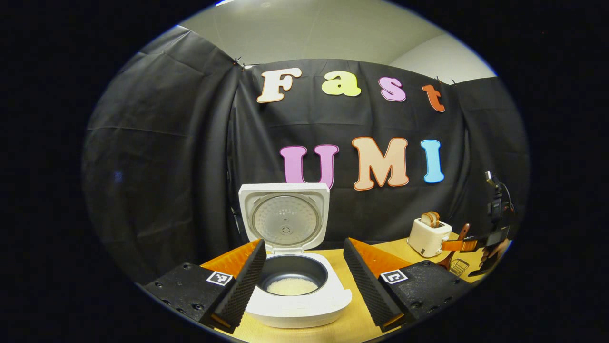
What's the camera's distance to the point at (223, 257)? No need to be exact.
10 cm

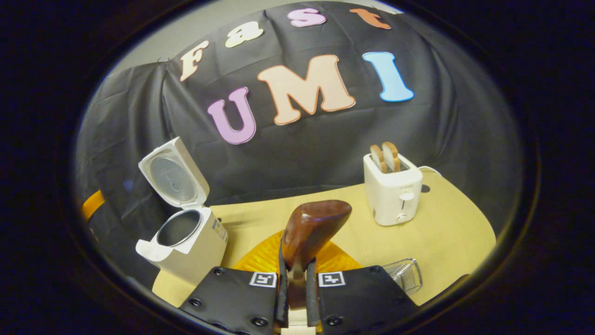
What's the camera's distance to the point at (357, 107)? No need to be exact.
56 cm

